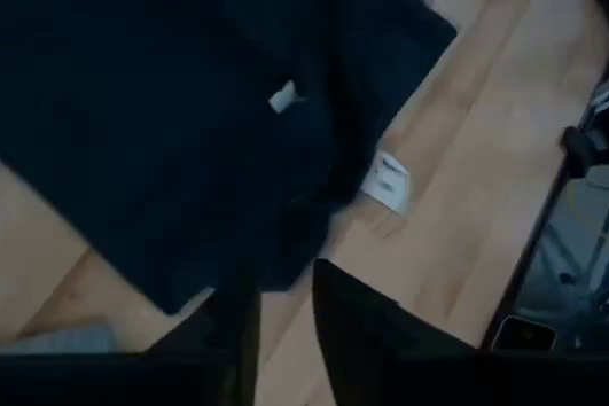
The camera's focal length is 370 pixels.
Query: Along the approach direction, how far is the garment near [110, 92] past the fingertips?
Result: 4.9in
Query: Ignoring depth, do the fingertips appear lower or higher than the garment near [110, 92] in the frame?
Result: Lower
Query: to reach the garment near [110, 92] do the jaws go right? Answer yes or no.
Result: No
